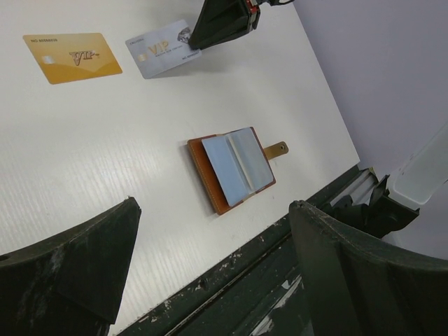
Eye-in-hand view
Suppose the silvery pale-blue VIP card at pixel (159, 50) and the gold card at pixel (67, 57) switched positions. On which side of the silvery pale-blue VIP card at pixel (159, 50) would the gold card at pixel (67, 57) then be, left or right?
Right
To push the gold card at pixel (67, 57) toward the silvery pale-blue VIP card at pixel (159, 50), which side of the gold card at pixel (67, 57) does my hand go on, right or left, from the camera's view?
Left
